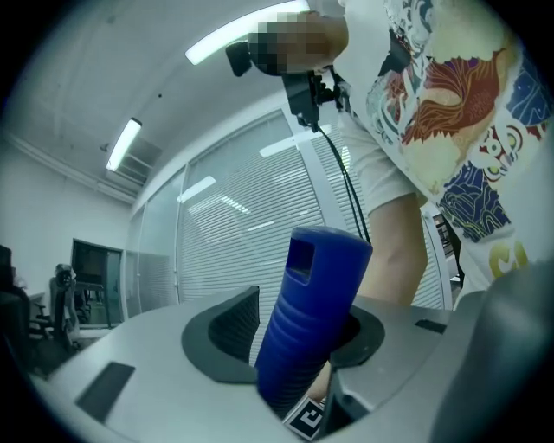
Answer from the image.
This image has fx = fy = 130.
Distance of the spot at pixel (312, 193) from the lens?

701 millimetres

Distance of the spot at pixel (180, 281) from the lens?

897 millimetres

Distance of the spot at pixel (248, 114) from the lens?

1158 millimetres

